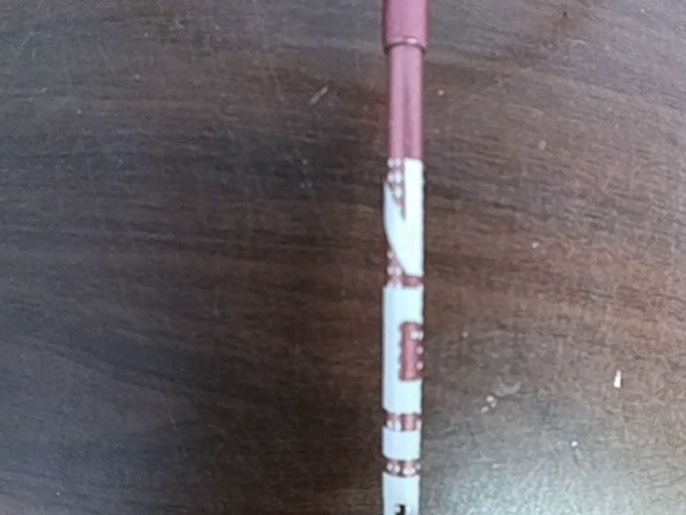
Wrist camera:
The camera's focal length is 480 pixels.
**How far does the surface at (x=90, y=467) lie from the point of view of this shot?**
4.2 inches

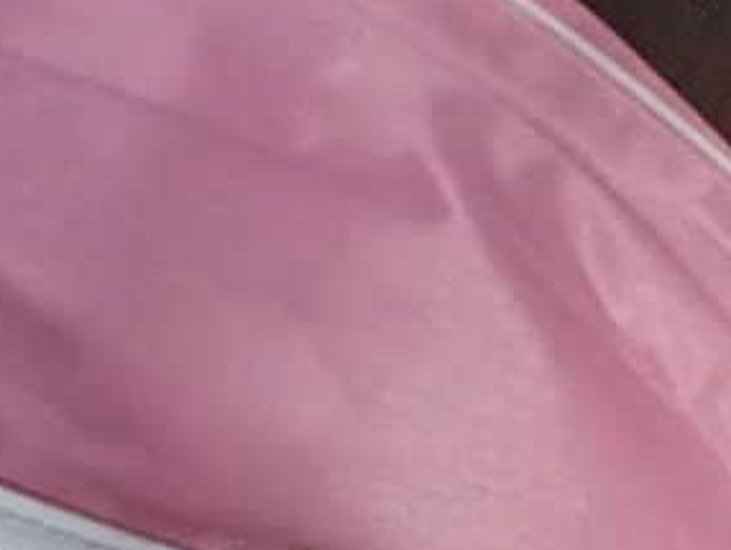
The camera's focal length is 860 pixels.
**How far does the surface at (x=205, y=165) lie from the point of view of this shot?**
4.2 inches

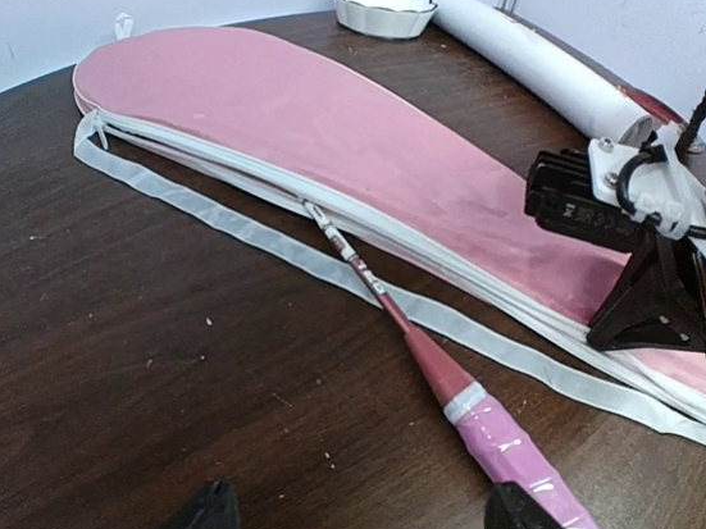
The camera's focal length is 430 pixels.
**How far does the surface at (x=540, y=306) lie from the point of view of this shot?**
9.7 inches

